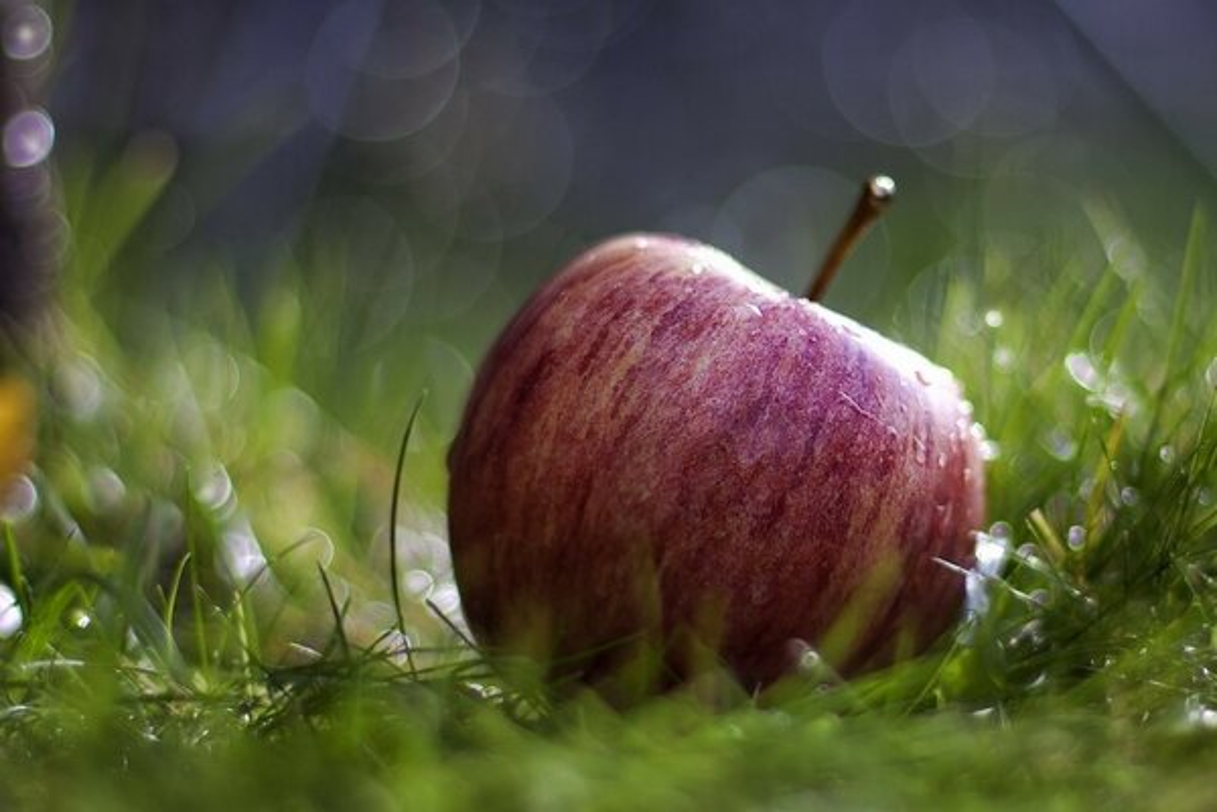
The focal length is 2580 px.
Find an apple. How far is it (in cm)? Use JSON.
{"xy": [708, 474], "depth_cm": 33.6}
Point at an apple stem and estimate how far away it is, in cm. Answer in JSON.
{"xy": [852, 230], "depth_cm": 37.7}
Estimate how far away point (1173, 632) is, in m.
0.33
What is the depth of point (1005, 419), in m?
0.39
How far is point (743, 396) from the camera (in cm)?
33.8
